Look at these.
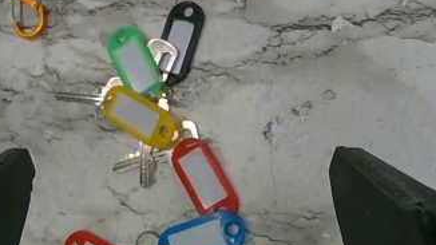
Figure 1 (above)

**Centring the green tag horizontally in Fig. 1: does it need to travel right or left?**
right

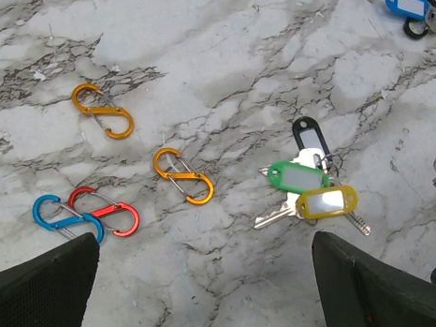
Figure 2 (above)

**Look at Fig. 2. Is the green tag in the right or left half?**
right

